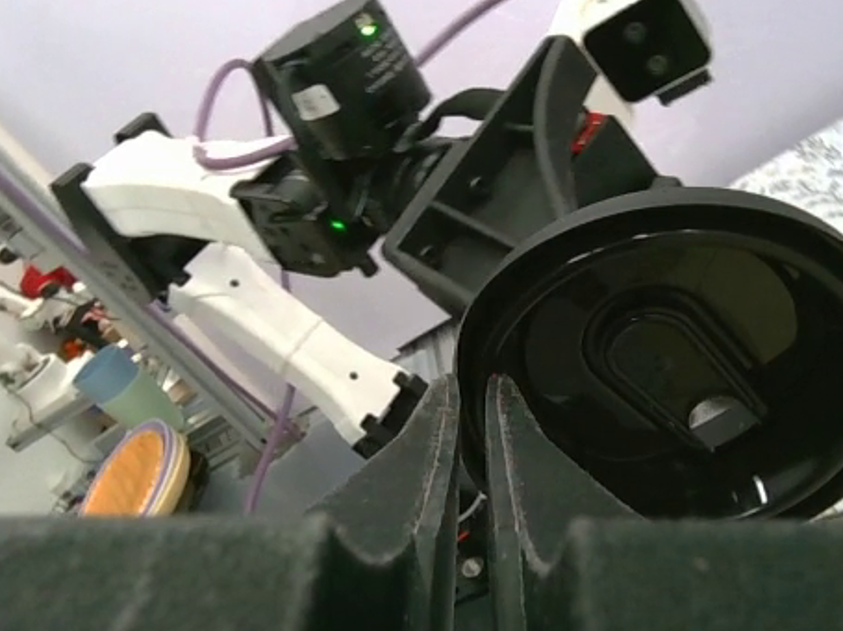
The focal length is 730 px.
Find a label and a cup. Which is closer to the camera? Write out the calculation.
Label: at (315, 104), depth ≈ 31.2 cm
Cup: at (113, 382), depth ≈ 102.1 cm
Comparison: 31.2 < 102.1
Closer: label
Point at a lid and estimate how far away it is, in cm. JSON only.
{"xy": [701, 345], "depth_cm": 14.9}
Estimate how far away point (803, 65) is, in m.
0.85
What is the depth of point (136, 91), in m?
0.75
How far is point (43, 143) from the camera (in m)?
0.77
